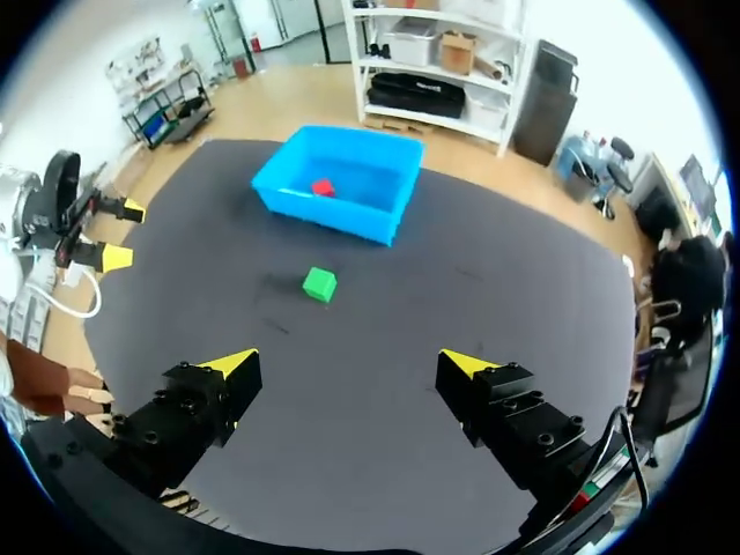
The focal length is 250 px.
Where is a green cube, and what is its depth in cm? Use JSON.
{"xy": [320, 283], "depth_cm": 29.8}
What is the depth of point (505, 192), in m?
1.268
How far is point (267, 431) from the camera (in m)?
0.241
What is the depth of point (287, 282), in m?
0.334
